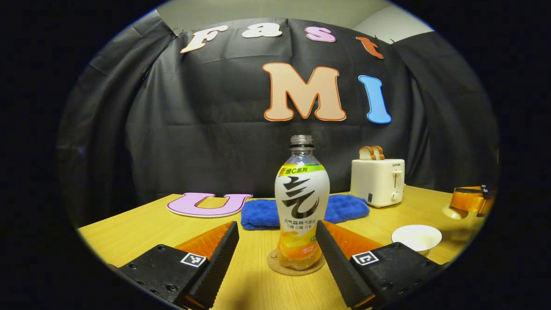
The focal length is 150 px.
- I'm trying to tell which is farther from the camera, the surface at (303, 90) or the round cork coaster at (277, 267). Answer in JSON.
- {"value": "surface at (303, 90)"}
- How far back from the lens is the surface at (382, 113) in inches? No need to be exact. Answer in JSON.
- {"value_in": 26}
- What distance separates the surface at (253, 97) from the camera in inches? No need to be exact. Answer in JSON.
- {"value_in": 27}
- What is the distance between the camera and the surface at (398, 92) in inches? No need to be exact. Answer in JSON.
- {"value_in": 26}
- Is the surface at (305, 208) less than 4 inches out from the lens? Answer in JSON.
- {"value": false}
